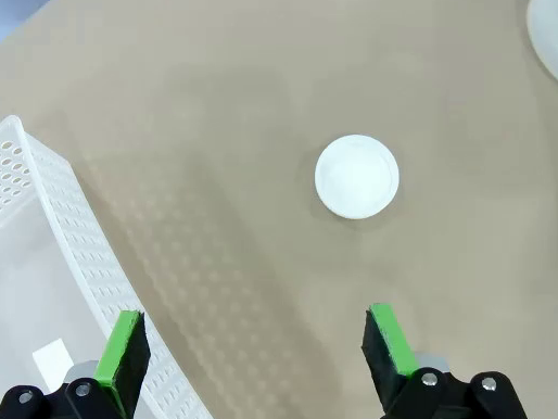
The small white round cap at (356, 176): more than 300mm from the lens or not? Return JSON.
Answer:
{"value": false}
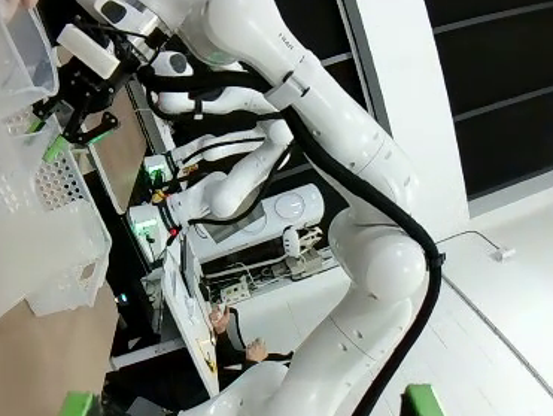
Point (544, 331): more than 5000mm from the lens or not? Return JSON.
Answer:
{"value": false}
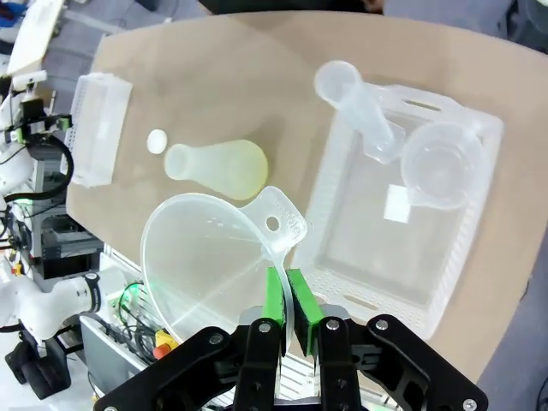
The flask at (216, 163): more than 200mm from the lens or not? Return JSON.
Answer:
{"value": true}
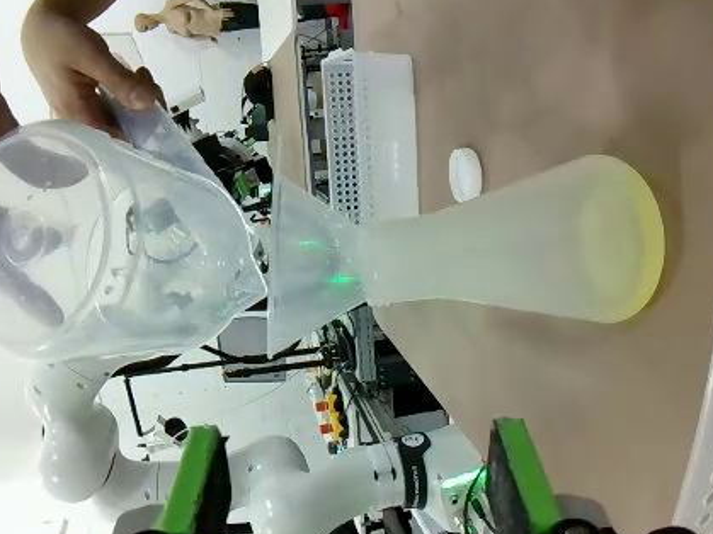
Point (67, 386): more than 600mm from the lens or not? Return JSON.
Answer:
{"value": true}
